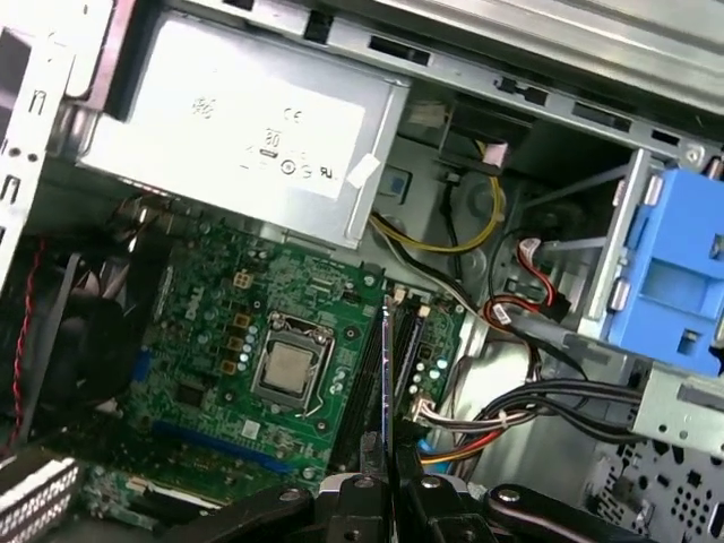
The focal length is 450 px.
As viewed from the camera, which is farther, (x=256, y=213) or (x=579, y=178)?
(x=579, y=178)

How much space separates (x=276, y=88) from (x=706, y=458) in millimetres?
324

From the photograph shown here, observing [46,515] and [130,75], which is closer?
[130,75]

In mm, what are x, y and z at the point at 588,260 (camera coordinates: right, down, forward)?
(129, -10, 252)

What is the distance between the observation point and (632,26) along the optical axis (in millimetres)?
176

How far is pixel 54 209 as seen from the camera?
0.211 meters

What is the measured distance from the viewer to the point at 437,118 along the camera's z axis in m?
0.261

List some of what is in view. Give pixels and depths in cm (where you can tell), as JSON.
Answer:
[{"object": "processor socket", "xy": [285, 371], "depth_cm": 33.8}, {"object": "ram", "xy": [387, 375]}]

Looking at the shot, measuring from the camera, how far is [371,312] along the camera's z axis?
344mm

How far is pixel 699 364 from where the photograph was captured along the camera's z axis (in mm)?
191

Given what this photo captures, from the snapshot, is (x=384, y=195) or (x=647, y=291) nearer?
(x=647, y=291)

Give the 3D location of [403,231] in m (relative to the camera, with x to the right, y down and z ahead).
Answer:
(0.034, -0.036, 0.352)

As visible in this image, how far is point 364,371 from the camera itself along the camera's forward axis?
339mm

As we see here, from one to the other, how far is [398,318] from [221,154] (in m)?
0.187

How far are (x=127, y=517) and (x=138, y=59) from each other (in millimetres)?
332

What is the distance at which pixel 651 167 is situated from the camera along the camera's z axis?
0.197 metres

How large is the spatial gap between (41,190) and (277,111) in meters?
0.109

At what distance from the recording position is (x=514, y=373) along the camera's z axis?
36.1cm
